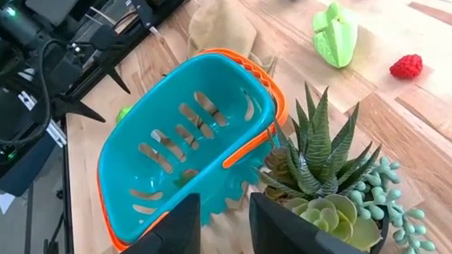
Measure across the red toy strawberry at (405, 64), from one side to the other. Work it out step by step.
Physical size: about 2.2 cm
Opposite edges: (405, 56), (407, 78)
Size in pixels = sqrt((407 - 405)^2 + (78 - 56)^2) = 22 px
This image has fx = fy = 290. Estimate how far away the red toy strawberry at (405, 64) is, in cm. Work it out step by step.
Distance from the camera = focal length * physical size / size in pixels = 290 * 2.2 / 22 = 29.0 cm
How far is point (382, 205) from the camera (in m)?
0.21
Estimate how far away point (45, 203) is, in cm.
231.6
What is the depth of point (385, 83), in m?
0.31
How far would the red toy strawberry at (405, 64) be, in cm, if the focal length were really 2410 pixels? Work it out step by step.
Distance from the camera = focal length * physical size / size in pixels = 2410 * 2.2 / 22 = 241.0 cm
